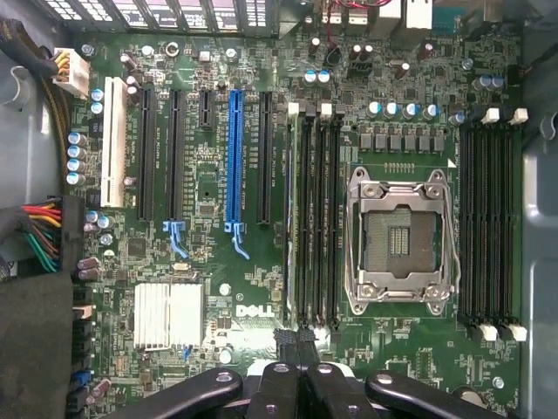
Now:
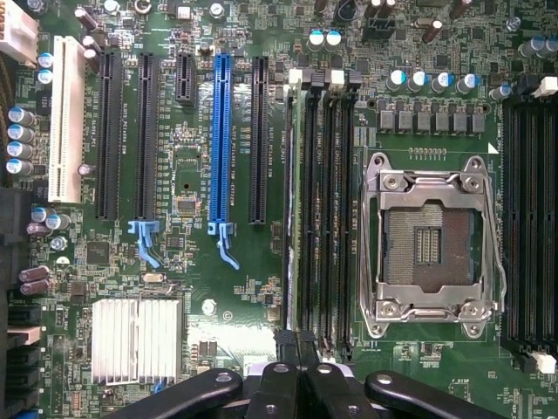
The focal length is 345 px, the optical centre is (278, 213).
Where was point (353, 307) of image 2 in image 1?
[339, 290]
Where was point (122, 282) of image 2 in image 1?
[156, 270]
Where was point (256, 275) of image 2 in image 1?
[263, 264]
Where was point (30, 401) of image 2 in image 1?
[85, 363]
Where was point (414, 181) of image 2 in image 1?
[388, 189]
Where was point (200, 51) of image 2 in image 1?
[218, 86]
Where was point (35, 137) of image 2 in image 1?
[87, 155]
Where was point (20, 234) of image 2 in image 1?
[78, 231]
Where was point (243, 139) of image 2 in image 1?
[252, 156]
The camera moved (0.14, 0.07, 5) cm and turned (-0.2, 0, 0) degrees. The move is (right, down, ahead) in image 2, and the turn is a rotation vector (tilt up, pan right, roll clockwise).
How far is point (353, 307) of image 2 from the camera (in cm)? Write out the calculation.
In image 1: (339, 290)
Lens distortion: small
With the camera's turn undone = (339, 290) rotated by (0.2, 0, 0) degrees = (339, 289)
Disparity in y = 289 - 307 = -18 px
Pixels from centre = 289 - 213 = 76 px
Depth = (focal length * move down - pixels from centre * move ahead) / disparity = (345 * 0.07 - 76 * 5) / (-18) = (24.15 - 380) / (-18) = -355.85 / (-18) = 19.8 cm
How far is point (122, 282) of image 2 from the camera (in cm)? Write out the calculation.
In image 1: (156, 270)
Lens distortion: small
With the camera's turn undone = (156, 270) rotated by (0.2, 0, 0) degrees = (156, 269)
Disparity in x = 156 - 122 = 34 px
Pixels from centre = 156 - 278 = -122 px
Depth = (focal length * move right - pixels from centre * move ahead) / disparity = (345 * 0.14 - (-122) * 5) / 34 = (48.3 - (-610)) / 34 = 658.3 / 34 = 19.4 cm
